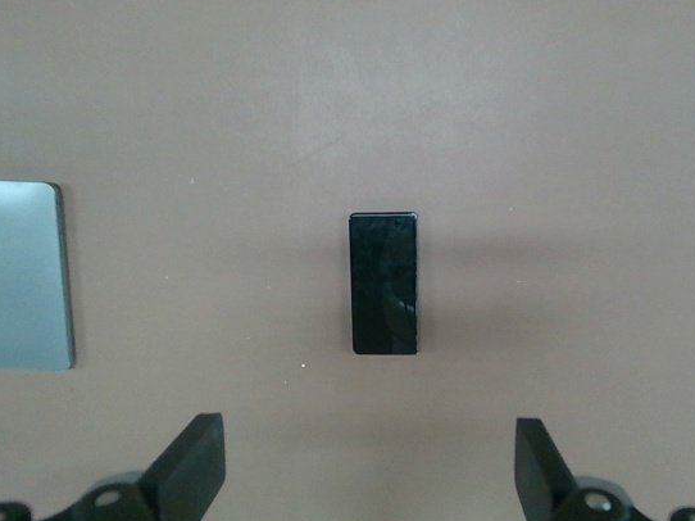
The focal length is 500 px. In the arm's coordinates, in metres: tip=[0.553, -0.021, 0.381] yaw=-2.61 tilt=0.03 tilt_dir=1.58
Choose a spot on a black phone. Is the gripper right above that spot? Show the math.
Black phone: at (382, 236)
Going straight down, the gripper lands at: (398, 255)
Error right in the picture: about -0.016 m
Error up in the picture: about 0.020 m
Picture right, in the arm's axes = (cos(yaw), sin(yaw)) = (cos(-2.61), sin(-2.61)) = (-0.862, -0.507)
Picture up, in the arm's axes = (-sin(yaw), cos(yaw)) = (0.507, -0.862)
Move = error right * picture right + error up * picture up = -0.016 * (-0.862, -0.507) + 0.020 * (0.507, -0.862) = (0.024, -0.009) m
Goal = tip + move = (0.553, -0.021) + (0.024, -0.009) = (0.577, -0.030) m
Distance to move = sqrt(0.024^2 + (-0.009)^2) = 0.026 m
Lined up (within 0.02 m)? 0.026 >= 0.02, so no
